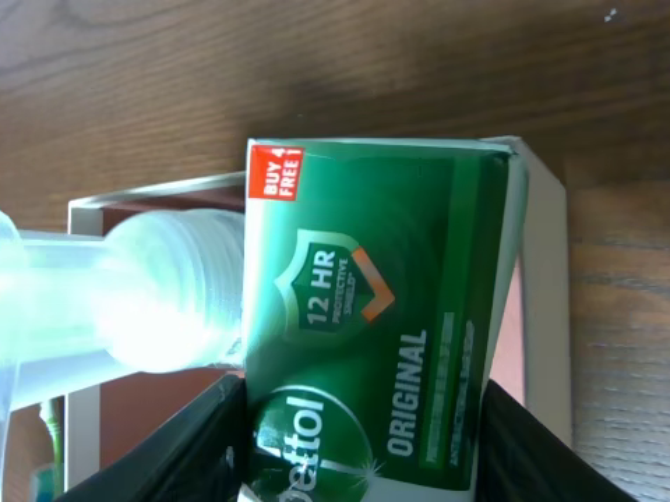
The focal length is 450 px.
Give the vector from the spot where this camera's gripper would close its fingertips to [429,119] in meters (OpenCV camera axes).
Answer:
(0.039, -0.095, 0.111)

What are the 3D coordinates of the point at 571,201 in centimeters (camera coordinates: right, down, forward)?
(9.3, -1.9, 17.3)

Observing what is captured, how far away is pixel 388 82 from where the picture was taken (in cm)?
21.7

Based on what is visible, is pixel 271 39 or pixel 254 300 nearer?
pixel 254 300

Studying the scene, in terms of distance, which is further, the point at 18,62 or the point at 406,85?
the point at 18,62

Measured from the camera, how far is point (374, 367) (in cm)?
7.9

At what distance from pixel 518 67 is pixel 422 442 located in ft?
0.541

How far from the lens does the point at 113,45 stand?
0.345 meters

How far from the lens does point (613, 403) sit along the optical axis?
16.4 centimetres

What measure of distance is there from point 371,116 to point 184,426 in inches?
7.11

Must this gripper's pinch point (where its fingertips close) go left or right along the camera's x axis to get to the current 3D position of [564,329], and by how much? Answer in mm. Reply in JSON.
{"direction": "right", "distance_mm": 81}

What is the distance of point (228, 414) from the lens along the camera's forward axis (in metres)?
0.083

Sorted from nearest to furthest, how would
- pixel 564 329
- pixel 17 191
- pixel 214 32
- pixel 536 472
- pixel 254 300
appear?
pixel 536 472 → pixel 254 300 → pixel 564 329 → pixel 214 32 → pixel 17 191

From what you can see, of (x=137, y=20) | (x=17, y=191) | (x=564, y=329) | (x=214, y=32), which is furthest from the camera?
(x=17, y=191)

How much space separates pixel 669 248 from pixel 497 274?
0.394 feet

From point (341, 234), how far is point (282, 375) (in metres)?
0.028

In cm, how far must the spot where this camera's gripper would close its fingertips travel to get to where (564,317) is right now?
10.6

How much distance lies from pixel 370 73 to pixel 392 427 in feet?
0.616

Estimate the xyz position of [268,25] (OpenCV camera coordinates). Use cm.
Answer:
(-3.8, -13.0, 26.1)

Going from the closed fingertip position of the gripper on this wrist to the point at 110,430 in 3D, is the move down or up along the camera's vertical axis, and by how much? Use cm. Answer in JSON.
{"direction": "down", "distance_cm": 4.8}

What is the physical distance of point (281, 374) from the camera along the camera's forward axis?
0.274 ft

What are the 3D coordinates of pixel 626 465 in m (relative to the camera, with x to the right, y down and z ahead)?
(0.107, 0.079, 0.161)

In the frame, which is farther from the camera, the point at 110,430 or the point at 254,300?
the point at 110,430

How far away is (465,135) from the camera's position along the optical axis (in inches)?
7.73

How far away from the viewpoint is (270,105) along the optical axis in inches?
10.21

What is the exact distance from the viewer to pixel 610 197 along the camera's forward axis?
6.51 inches

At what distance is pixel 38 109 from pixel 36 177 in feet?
0.199
